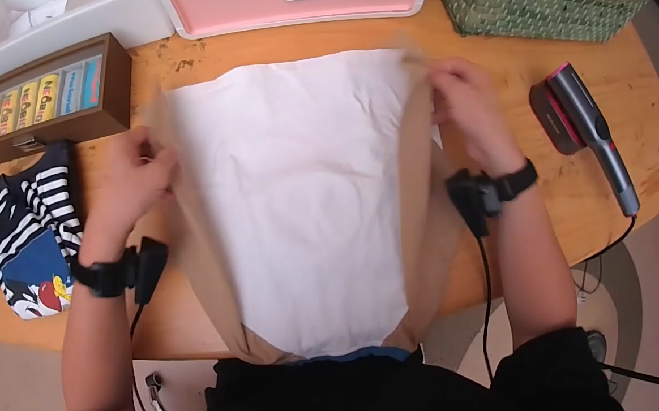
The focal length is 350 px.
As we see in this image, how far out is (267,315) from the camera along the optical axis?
38.1 cm

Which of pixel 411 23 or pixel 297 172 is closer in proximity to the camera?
pixel 297 172

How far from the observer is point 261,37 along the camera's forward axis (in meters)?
0.43

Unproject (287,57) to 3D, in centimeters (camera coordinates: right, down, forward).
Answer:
(-5.3, -19.3, 42.4)

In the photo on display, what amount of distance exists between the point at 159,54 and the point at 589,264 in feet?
5.23

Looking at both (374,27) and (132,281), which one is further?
(374,27)

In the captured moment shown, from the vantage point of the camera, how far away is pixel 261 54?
0.42m

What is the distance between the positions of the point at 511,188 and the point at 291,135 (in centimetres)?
25.6

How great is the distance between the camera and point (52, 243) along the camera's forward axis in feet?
1.05

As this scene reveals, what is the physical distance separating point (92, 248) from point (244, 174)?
7.66 inches

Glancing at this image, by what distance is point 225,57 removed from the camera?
0.42 metres

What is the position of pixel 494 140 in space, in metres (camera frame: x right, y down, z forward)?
(0.163, -0.058, 0.311)

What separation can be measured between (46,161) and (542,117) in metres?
0.70

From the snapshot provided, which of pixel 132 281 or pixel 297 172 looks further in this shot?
pixel 297 172

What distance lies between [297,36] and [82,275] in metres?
0.40

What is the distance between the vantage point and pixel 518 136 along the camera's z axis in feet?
1.44

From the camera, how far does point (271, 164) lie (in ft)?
1.30

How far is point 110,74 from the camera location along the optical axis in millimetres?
344

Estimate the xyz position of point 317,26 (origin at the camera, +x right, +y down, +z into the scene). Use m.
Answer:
(-0.012, -0.252, 0.447)

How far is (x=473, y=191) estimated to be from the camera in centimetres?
32.2

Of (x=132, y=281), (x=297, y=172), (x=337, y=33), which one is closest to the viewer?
(x=132, y=281)

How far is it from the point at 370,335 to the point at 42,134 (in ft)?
1.59

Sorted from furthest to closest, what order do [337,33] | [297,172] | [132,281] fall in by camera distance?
[337,33]
[297,172]
[132,281]
